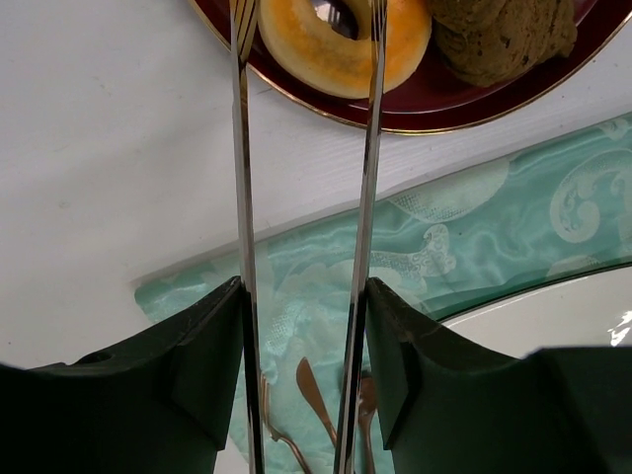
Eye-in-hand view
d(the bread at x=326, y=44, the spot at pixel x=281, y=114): 2 inches.
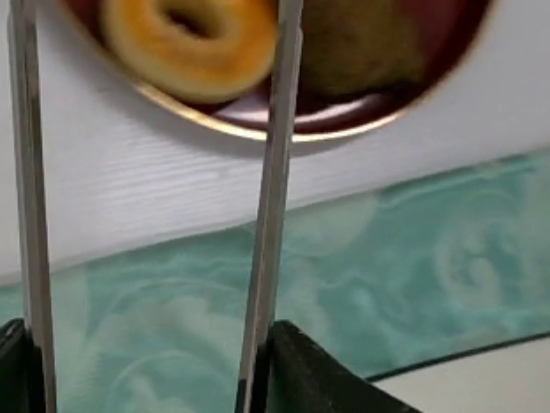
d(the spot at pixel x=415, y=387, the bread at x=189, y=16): 10 inches.
